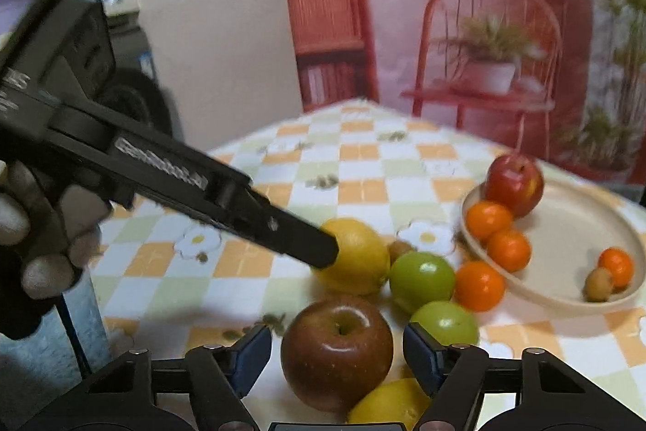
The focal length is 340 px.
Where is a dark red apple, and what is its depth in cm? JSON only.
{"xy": [339, 344], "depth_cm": 16.4}
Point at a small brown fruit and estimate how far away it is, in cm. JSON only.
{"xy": [598, 286], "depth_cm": 21.1}
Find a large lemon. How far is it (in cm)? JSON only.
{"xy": [359, 271], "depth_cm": 23.6}
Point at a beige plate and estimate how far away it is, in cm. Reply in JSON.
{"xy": [570, 226], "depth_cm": 29.6}
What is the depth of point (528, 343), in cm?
21.1
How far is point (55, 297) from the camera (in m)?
0.133
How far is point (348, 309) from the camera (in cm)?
18.2
